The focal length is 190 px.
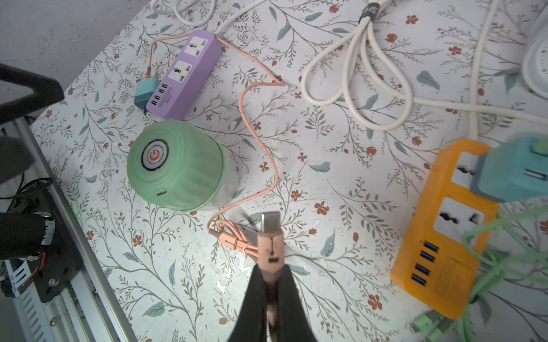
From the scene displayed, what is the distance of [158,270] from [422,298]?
312 millimetres

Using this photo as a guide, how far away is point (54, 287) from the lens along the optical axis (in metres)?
0.284

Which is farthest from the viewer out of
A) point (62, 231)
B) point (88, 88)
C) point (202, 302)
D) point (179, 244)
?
point (88, 88)

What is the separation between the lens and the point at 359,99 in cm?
26.9

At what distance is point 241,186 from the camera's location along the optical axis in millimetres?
274

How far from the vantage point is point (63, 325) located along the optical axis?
10.77 inches

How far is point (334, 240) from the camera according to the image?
0.752ft

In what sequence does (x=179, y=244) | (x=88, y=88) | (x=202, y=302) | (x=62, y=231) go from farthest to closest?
(x=88, y=88), (x=62, y=231), (x=179, y=244), (x=202, y=302)

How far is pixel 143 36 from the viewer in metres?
0.414

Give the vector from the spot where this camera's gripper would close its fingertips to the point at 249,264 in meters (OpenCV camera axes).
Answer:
(-0.029, 0.065, 0.148)

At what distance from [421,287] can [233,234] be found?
0.677 feet

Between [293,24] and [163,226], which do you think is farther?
[293,24]

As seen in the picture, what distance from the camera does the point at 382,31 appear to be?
289 millimetres

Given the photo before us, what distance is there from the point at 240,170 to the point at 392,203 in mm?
199

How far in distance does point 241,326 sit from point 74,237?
401mm

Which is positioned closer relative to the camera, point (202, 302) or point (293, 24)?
point (202, 302)

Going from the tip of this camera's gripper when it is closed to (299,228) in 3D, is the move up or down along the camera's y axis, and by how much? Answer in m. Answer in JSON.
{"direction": "down", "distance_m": 0.021}

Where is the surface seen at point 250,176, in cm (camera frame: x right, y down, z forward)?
(-3.0, 1.2, 27.5)

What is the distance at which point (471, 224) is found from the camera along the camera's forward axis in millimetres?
180

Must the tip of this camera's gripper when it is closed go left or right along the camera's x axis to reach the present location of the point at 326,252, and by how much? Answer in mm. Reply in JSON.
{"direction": "right", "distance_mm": 65}

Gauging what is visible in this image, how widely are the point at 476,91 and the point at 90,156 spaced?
0.605 metres

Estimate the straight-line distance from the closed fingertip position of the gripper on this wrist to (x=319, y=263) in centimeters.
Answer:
15.3

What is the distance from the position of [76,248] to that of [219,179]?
289mm

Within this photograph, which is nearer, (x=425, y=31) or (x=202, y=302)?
(x=202, y=302)

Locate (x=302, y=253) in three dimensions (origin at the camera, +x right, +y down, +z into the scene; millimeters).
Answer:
(37, 98, 233)

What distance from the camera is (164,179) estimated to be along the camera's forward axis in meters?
0.170

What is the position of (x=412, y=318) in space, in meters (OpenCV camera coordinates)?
(0.144, 0.144, 0.195)
